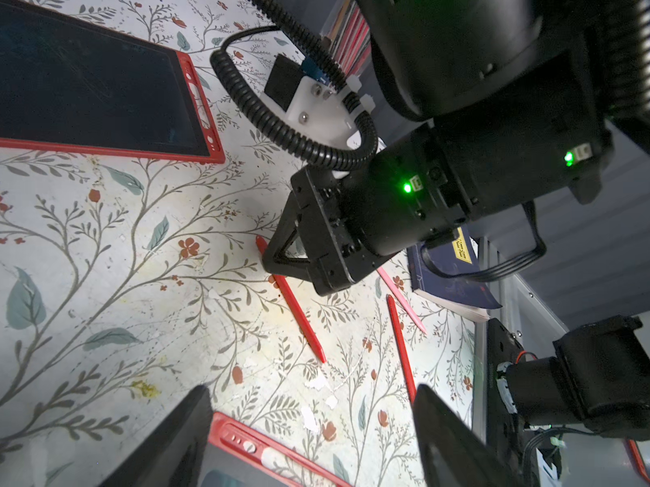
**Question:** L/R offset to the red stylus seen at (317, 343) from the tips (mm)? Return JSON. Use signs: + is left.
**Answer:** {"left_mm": -6}

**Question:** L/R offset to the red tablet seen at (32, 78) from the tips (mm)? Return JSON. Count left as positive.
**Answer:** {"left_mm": 200}

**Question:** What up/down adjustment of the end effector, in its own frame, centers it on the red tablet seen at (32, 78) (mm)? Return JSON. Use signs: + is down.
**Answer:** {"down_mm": -98}

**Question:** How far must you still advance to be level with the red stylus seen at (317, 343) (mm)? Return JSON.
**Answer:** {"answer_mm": 103}

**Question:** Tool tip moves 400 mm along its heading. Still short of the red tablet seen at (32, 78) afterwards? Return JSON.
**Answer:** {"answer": false}

